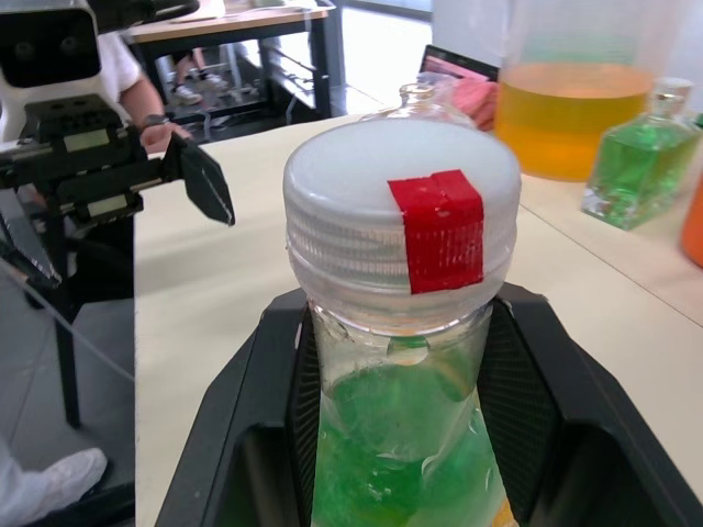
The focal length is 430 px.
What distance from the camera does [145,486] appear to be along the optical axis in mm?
239

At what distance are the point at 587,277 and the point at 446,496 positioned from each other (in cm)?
32.8

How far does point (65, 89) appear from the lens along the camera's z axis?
0.202 meters

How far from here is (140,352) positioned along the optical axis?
0.320m

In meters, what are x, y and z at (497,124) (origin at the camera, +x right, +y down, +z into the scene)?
(0.187, -0.171, 0.545)

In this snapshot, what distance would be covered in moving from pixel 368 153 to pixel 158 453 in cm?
25.5

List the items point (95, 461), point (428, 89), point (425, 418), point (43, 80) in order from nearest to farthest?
1. point (425, 418)
2. point (43, 80)
3. point (428, 89)
4. point (95, 461)

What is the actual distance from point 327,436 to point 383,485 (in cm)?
1.5

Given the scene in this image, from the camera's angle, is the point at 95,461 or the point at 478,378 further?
the point at 95,461

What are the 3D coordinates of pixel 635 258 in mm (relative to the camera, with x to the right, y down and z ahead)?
(254, -1, 379)

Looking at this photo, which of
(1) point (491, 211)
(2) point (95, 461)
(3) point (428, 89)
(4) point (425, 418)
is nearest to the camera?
(1) point (491, 211)

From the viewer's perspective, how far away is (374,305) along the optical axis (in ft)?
0.214

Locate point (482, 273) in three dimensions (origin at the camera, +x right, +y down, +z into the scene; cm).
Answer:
(2.0, 0.2, 6.4)

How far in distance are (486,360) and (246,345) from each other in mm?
46

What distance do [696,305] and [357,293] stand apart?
14.87 inches

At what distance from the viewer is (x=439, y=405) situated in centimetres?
8.1

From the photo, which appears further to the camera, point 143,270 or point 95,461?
point 95,461

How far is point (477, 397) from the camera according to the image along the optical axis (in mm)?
90

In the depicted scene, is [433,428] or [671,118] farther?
[671,118]

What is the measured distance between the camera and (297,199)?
2.53 inches

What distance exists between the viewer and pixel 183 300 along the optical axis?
14.38 inches

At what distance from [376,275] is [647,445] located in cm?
4.3

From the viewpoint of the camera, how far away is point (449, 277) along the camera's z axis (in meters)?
0.062
